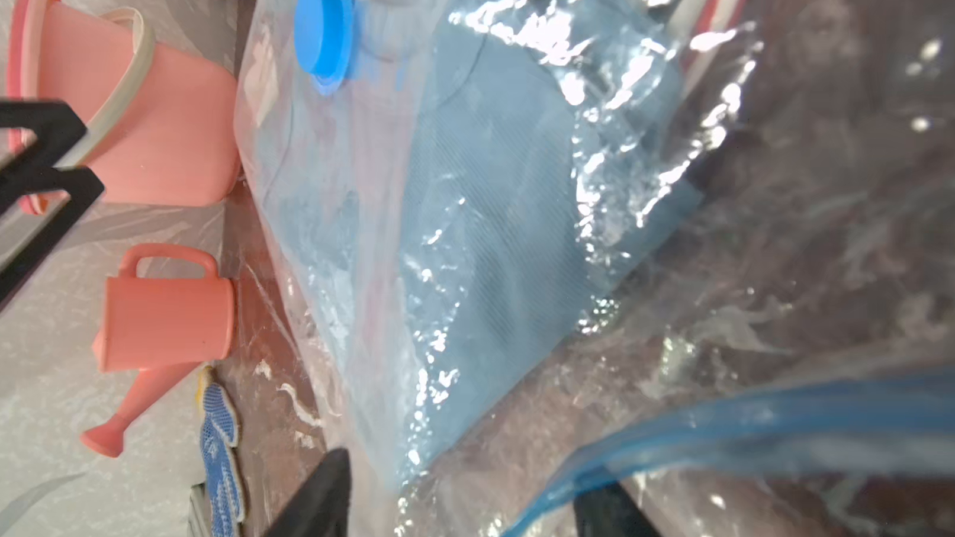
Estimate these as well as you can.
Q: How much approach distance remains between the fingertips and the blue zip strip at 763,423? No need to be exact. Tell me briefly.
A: About 6 mm, forward only.
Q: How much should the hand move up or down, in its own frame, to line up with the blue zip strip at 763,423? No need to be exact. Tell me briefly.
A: Around 8 mm up, I think.
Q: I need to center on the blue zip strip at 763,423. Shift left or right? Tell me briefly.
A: That's right.
